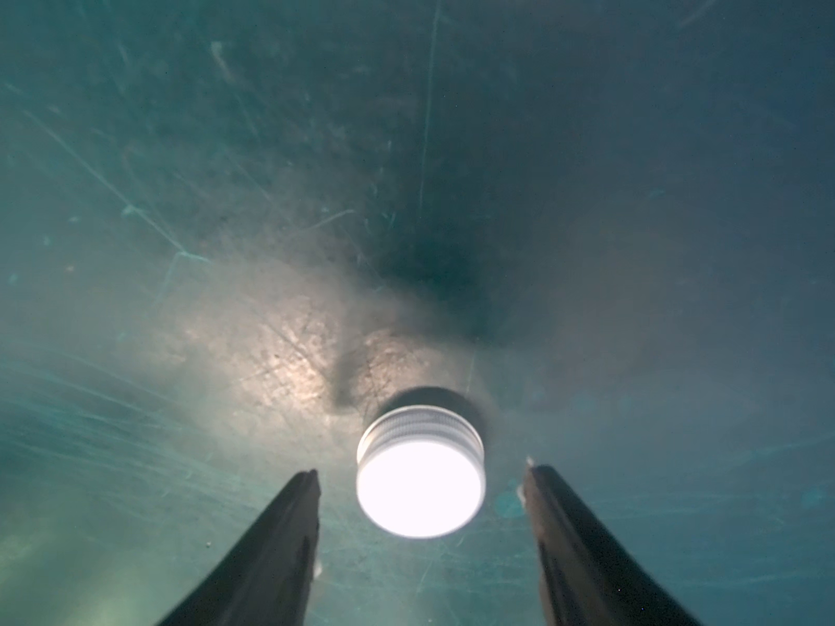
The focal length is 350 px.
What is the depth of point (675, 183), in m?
0.09
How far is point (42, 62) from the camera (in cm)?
7.4
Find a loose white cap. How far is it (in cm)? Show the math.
Position in the image: (420, 487)
Edge pixels: (420, 405), (420, 538)
Size in the image = 538 - 405 = 133 px
Physical size: about 4.0 cm
Depth = focal length * physical size / size in the image = 350 * 4.0 / 133 = 10.5 cm
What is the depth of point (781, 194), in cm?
8.6
